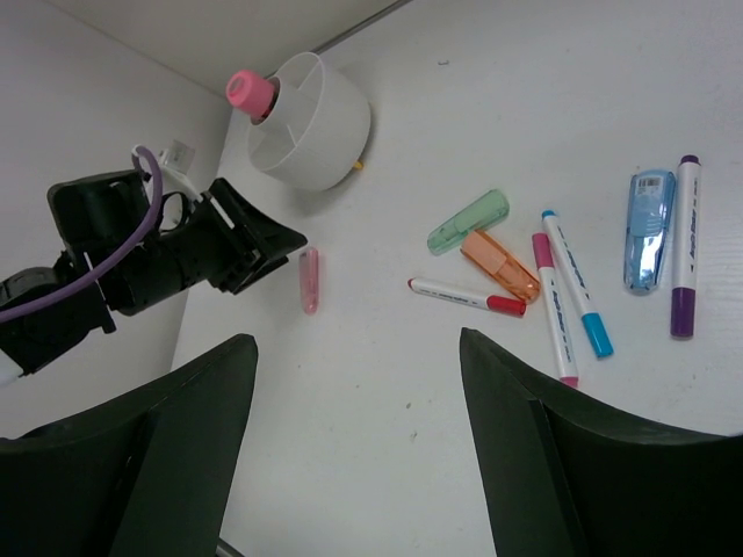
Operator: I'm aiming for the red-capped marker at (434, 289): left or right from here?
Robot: Right.
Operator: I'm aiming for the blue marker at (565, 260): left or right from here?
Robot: Right.
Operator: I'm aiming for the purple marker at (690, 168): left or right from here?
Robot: Right.
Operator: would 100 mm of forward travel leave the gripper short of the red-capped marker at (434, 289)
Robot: Yes.
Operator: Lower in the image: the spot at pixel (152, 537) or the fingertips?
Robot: The spot at pixel (152, 537).
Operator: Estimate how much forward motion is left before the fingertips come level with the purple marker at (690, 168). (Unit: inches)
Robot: 6.7 in.
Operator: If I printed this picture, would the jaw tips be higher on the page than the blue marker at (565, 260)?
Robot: No.
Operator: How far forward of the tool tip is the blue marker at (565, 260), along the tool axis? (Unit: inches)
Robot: 6.1 in.
